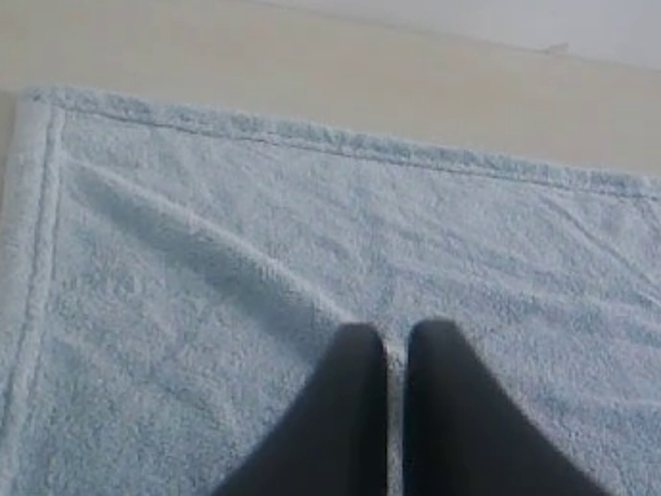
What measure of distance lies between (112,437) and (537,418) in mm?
156

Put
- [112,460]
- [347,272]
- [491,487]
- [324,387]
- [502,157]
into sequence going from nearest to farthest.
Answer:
1. [491,487]
2. [324,387]
3. [112,460]
4. [347,272]
5. [502,157]

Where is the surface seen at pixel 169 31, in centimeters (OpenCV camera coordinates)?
(-9.4, -12.7, 55.2)

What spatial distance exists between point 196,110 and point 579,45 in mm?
354

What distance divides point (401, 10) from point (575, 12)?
0.133 m

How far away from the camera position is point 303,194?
43.7 cm

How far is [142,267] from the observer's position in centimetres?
37.8

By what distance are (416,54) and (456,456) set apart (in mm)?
548

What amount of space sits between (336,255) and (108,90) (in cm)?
15.6

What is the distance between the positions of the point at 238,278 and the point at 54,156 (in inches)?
4.24

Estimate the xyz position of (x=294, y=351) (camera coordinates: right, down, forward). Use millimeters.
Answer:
(-13, 38, 354)

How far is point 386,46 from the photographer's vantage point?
1.992ft

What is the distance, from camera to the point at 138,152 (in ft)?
1.445

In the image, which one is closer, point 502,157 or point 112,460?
point 112,460

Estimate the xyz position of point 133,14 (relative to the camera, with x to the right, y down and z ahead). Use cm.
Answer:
(-11.6, -13.8, 55.9)

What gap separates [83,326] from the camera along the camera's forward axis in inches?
13.75

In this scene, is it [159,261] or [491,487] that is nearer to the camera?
[491,487]

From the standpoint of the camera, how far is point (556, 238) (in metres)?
0.460

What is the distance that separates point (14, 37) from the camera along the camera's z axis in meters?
0.499

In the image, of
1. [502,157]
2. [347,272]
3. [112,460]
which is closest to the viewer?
[112,460]

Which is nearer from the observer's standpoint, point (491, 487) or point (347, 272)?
point (491, 487)

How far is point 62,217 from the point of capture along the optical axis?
1.286 ft

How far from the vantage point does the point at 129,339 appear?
34.8 centimetres
